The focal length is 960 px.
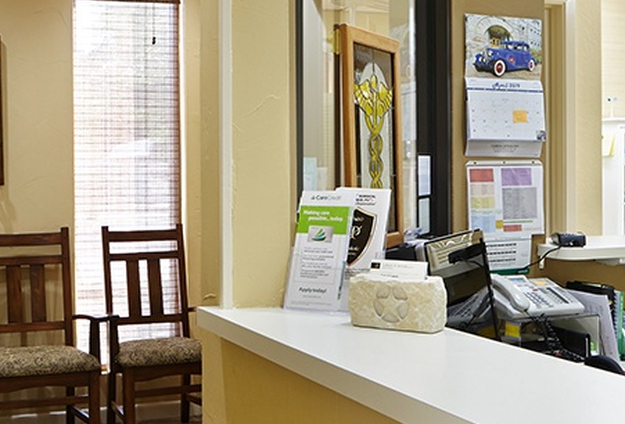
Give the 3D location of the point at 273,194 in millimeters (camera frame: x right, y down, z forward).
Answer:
(-93, -41, 2291)

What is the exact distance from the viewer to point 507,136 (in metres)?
3.43

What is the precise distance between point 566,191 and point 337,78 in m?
3.08

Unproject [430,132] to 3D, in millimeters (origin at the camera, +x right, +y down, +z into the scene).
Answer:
(410, -279, 3388)

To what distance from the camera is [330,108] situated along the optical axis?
9.19 feet

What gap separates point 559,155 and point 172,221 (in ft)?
7.58

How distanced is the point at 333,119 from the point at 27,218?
2.75 meters

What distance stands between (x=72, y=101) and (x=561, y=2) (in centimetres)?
280

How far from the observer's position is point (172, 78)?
17.6ft

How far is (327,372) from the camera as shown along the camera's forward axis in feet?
5.46

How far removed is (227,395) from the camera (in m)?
2.27

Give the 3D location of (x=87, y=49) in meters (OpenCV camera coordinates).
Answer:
(-1.24, -0.90, 5.20)

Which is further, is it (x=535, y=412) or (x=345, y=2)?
(x=345, y=2)

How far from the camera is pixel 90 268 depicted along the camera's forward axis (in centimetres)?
525

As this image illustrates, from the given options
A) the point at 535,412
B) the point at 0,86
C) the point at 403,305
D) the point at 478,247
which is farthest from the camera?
the point at 0,86

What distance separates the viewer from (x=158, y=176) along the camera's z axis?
5368 millimetres

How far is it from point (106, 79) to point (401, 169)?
100 inches

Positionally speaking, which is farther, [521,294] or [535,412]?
[521,294]

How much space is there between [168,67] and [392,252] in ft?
10.4

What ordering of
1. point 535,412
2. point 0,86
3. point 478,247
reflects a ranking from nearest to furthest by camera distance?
point 535,412
point 478,247
point 0,86

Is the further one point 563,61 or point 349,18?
point 563,61

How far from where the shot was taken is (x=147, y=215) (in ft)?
17.6

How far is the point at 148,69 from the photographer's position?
17.5 ft
